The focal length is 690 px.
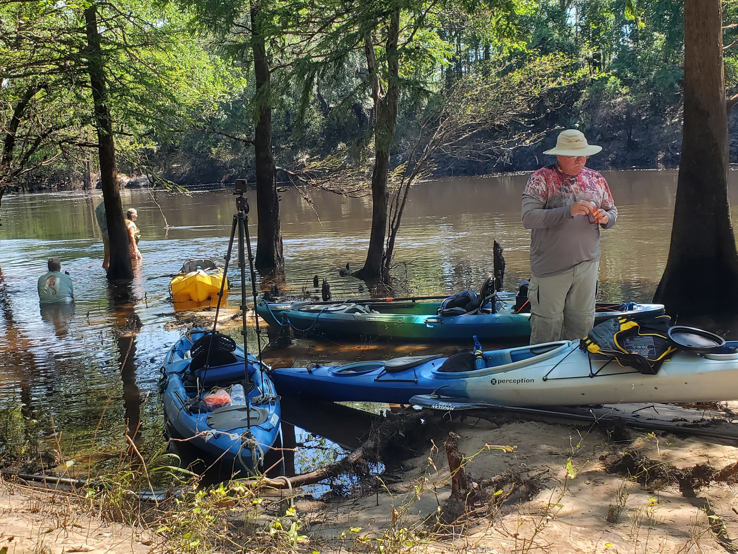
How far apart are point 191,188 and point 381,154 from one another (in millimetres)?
40169

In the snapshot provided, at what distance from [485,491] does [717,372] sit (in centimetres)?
206

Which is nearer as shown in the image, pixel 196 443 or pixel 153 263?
pixel 196 443

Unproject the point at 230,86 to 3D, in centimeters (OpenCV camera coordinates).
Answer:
(-356, -491, 1753)

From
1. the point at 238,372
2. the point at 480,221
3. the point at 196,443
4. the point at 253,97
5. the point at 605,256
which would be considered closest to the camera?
the point at 196,443

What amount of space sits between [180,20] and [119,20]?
146cm

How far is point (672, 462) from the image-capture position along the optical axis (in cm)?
427

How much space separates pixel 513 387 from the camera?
545cm

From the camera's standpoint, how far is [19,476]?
13.1 ft

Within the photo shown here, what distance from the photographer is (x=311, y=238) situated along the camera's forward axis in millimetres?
19693

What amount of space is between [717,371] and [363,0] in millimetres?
7075

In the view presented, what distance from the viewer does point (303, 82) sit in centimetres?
1234

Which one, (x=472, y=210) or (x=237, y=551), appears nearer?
(x=237, y=551)

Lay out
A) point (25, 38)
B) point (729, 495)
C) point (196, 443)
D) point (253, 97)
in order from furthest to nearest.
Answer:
point (253, 97)
point (25, 38)
point (196, 443)
point (729, 495)

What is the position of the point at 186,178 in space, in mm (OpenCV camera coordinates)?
(-14465, -7838, 53780)

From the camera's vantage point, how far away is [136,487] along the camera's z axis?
4.30 meters

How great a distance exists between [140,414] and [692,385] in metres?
4.65

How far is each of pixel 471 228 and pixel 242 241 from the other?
15844mm

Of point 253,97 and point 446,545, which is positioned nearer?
point 446,545

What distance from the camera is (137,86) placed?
11597 mm

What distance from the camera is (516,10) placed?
35.0 ft

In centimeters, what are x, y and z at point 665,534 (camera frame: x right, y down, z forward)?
(134, 118, 334)

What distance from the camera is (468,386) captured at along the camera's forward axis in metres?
5.65
